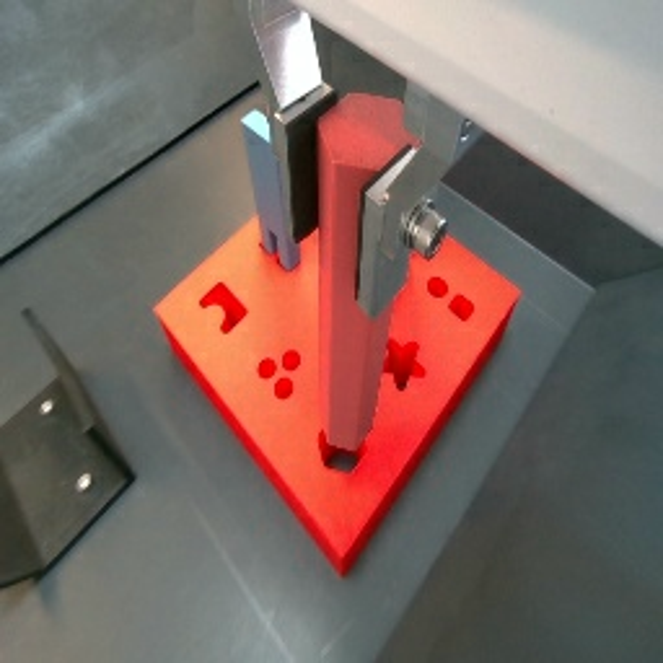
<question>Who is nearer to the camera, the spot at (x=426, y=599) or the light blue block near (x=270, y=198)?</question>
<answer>The spot at (x=426, y=599) is closer.</answer>
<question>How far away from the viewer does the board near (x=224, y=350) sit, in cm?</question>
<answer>It's 33.3 centimeters away.</answer>
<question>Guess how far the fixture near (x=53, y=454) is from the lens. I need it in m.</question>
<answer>I'd say 0.345 meters.</answer>
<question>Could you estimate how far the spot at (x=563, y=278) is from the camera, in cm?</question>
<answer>It's about 41.8 centimeters away.</answer>
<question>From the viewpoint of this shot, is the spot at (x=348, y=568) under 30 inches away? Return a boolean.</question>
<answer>true</answer>
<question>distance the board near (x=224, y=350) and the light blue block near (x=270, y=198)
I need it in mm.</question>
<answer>102 millimeters</answer>
